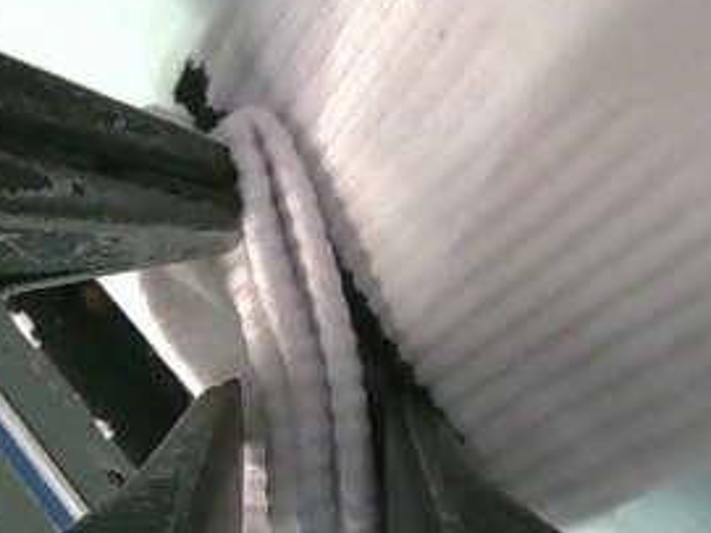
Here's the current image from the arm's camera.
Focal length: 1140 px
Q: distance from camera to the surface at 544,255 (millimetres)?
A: 114 millimetres
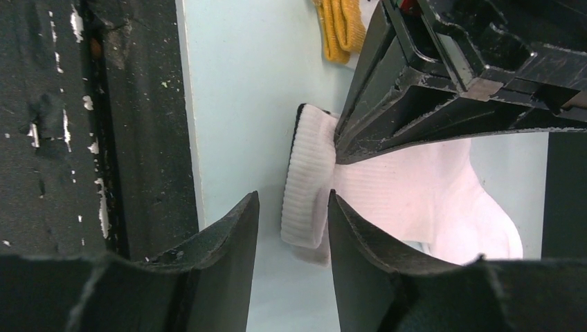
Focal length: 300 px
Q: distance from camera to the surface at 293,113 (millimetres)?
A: 169 millimetres
